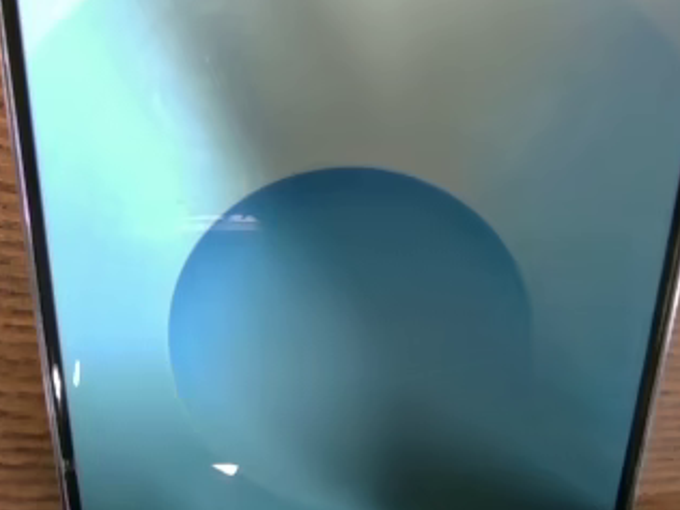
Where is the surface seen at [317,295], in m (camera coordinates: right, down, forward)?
(-0.002, 0.004, 0.074)

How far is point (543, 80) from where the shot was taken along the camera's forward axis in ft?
0.225

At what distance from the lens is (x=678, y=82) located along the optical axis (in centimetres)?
6.9

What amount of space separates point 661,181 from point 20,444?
0.086 meters

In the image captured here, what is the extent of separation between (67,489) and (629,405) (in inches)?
2.62

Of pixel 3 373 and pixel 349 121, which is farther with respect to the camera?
pixel 3 373

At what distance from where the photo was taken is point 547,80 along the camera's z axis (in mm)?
69

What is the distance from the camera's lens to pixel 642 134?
0.229 ft

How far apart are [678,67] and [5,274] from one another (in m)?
0.078

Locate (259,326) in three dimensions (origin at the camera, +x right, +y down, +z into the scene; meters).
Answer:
(-0.009, 0.008, 0.075)

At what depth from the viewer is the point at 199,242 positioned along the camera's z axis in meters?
0.072

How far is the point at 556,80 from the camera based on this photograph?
6.9 cm

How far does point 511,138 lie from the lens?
0.070 metres

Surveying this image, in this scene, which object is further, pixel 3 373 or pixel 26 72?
pixel 3 373

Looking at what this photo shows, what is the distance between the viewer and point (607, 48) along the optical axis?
0.222ft

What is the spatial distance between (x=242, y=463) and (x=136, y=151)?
0.036m

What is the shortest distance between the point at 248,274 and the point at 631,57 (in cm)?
4.3

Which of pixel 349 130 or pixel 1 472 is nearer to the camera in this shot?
pixel 349 130

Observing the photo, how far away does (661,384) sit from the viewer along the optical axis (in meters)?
0.131

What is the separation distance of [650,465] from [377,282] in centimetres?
9.8

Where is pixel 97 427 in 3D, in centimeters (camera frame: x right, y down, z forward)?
(-2.7, 1.9, 7.7)
